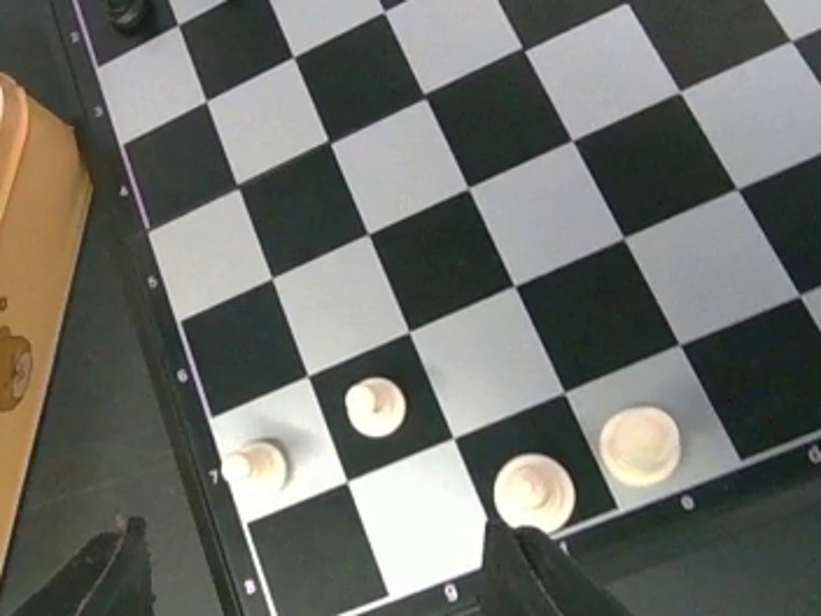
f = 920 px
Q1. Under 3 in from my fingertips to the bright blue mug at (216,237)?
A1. no bright blue mug visible

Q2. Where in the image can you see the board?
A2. (600,141)

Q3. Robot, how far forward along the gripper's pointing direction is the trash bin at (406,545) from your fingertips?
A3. not in frame

